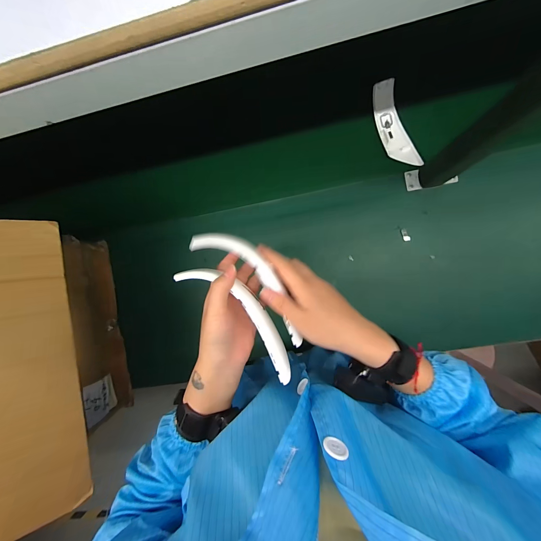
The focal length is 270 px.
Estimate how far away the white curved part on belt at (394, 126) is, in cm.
56.1
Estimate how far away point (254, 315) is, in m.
0.305
